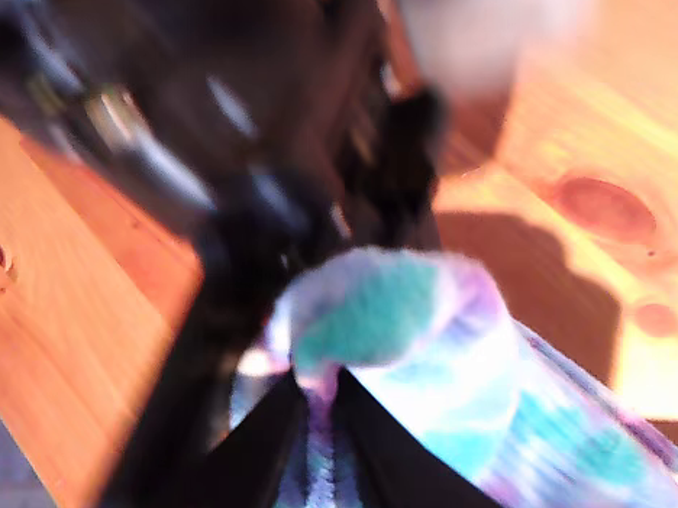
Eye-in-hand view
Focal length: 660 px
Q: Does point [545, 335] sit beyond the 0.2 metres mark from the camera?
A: yes
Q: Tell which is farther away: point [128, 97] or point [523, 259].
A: point [523, 259]
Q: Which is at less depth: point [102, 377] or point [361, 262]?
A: point [361, 262]
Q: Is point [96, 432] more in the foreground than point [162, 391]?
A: no
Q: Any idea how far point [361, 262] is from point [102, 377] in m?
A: 0.197 metres
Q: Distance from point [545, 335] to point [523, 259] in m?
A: 0.028 metres
